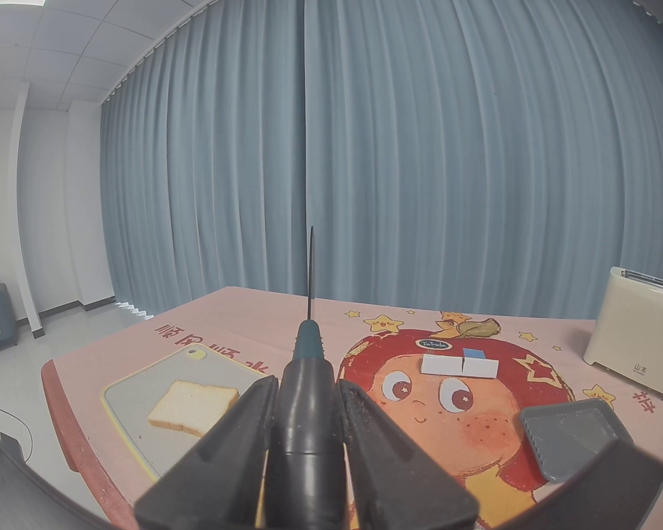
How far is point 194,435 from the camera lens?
0.598 feet

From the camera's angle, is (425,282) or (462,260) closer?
(462,260)

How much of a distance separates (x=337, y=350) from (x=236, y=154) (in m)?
1.242

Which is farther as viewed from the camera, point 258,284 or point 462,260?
point 258,284

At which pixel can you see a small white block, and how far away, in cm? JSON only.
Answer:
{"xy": [455, 363], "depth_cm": 29.7}

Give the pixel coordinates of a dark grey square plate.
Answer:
(571, 437)

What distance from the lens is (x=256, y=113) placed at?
107.4 centimetres

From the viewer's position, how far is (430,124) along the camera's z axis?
33.83 inches

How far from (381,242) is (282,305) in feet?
2.136

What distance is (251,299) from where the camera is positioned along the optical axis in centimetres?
60.9

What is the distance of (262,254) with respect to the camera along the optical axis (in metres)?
1.252

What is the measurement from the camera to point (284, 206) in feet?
3.690

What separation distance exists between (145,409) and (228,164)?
4.527 feet

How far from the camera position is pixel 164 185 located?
1.442m

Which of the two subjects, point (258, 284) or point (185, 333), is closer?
point (185, 333)

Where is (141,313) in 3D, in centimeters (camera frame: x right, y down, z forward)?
(-214.3, 55.6, 200.3)

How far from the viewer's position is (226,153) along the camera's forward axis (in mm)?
1229

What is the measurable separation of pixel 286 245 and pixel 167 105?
62.62 inches

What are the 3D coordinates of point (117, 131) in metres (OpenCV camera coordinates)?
(-2.296, -1.498, 1.580)
